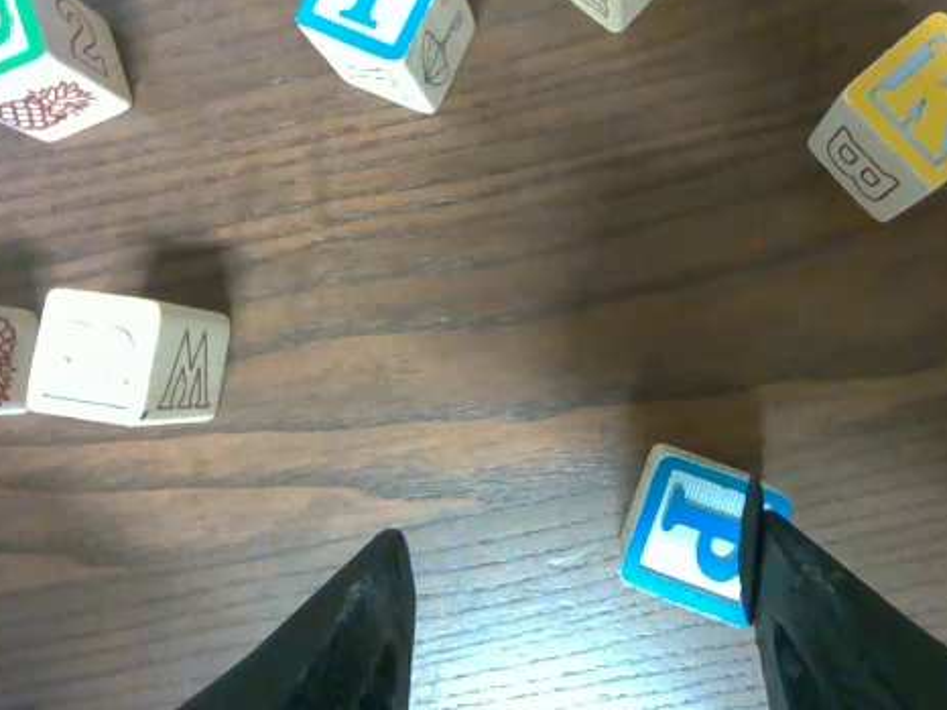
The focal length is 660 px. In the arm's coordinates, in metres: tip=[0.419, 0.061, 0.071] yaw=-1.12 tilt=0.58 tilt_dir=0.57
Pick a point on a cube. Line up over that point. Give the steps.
Cube: pixel (131, 357)
Where the gripper would land: (589, 517)
Gap right in the picture ~ -0.107 m
Gap up in the picture ~ 0.038 m
Picture right, in the arm's axes = (cos(yaw), sin(yaw)) = (cos(-1.12), sin(-1.12)) = (0.436, -0.900)
Picture up, in the arm's axes = (-sin(yaw), cos(yaw)) = (0.900, 0.436)
Move = gap right * picture right + gap up * picture up = -0.107 * (0.436, -0.900) + 0.038 * (0.900, 0.436) = (-0.012, 0.113) m
Target = tip + move = (0.419, 0.061) + (-0.012, 0.113) = (0.407, 0.174) m
Length of the move = sqrt((-0.012)**2 + 0.113**2) = 0.114 m
Already lined up (within 0.02 m)? 0.114 >= 0.02, so no
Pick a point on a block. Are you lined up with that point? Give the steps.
Block: pixel (929, 106)
Where the gripper would land: (589, 517)
Gap right in the picture ~ 0.077 m
Gap up in the picture ~ 0.092 m
Picture right, in the arm's axes = (cos(yaw), sin(yaw)) = (cos(-1.12), sin(-1.12)) = (0.436, -0.900)
Picture up, in the arm's axes = (-sin(yaw), cos(yaw)) = (0.900, 0.436)
Move = gap right * picture right + gap up * picture up = 0.077 * (0.436, -0.900) + 0.092 * (0.900, 0.436) = (0.116, -0.029) m
Target = tip + move = (0.419, 0.061) + (0.116, -0.029) = (0.535, 0.032) m
Length of the move = sqrt(0.116**2 + (-0.029)**2) = 0.120 m
Lined up (within 0.02 m)? 0.120 >= 0.02, so no
